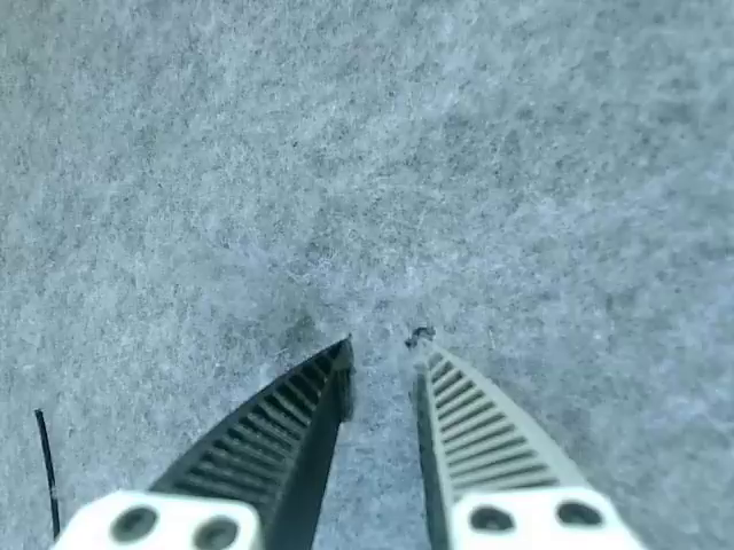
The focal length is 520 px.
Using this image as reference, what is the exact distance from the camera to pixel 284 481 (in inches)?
3.54

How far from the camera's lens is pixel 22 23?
0.218 metres

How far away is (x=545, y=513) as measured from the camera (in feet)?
0.242

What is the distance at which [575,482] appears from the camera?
83 millimetres

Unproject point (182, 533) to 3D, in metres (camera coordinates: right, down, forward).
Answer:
(-0.026, 0.036, 0.073)

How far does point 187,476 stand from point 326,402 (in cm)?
3.4

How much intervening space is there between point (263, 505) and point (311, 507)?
2.2 cm

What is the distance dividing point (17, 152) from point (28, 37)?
1.93 inches

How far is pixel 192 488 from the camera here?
0.086 m

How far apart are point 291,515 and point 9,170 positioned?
0.221 metres

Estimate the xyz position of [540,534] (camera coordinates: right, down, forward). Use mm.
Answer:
(24, 35, 71)

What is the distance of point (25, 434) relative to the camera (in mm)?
237

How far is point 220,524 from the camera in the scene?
76 mm

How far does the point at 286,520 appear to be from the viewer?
8.7cm

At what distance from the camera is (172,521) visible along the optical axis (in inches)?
2.94

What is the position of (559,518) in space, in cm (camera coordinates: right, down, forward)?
(2.8, 3.5, 7.5)
